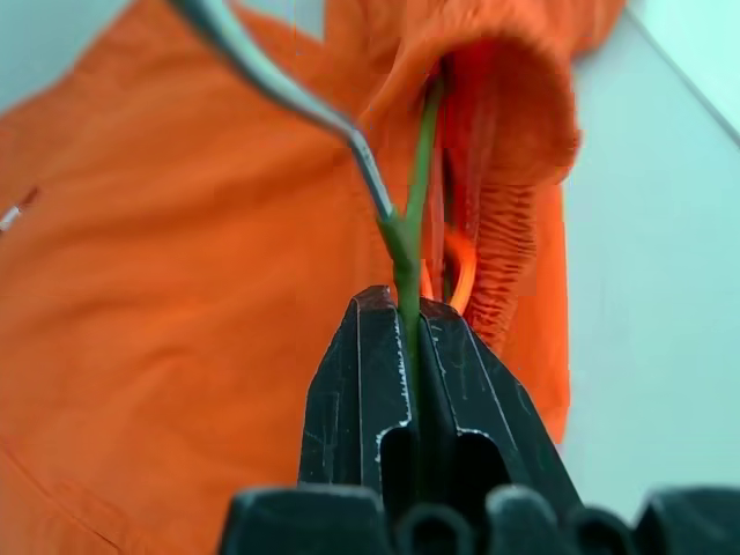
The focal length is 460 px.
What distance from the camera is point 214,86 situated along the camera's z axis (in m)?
0.227

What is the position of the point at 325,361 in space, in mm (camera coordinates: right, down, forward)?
(-6, 13, 71)

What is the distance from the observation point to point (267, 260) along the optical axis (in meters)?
0.203

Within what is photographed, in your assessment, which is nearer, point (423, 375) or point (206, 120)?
point (423, 375)

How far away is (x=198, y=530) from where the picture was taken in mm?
169

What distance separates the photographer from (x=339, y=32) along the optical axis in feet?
0.814

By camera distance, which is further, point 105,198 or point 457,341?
point 105,198

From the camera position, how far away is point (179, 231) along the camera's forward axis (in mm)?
207

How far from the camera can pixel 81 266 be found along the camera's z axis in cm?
19.8

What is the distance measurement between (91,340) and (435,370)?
0.565 feet

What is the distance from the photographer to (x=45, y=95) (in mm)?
225

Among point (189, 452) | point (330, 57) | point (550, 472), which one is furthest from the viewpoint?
point (330, 57)

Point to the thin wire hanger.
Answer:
[401,238]

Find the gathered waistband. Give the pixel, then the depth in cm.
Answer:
(509, 221), 12.4 cm

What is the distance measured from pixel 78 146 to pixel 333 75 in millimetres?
130

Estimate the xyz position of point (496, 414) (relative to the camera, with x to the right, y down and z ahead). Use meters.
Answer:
(0.018, 0.019, 0.061)

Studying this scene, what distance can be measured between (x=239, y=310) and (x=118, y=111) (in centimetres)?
11.9

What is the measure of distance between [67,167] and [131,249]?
5.2cm

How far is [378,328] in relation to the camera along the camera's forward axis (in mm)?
73
